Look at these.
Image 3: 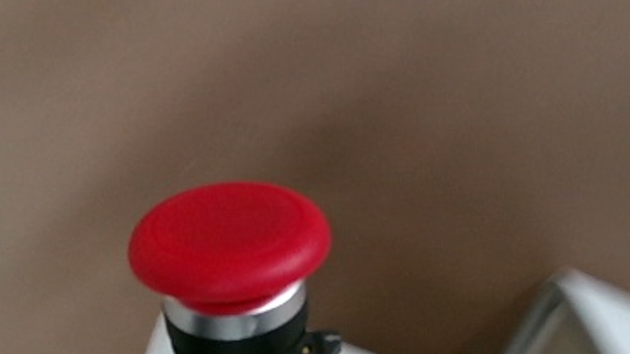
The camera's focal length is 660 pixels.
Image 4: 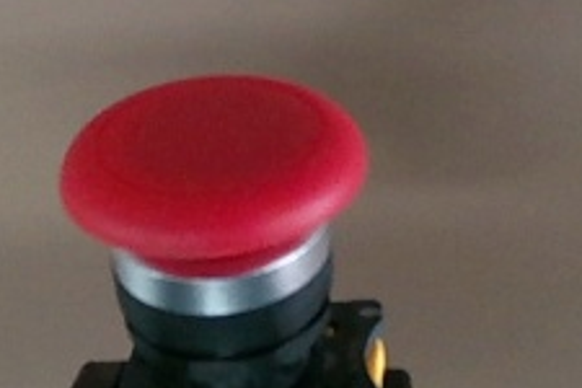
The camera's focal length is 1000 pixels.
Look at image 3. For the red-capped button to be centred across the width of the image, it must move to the right.
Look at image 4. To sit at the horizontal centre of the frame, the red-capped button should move right.
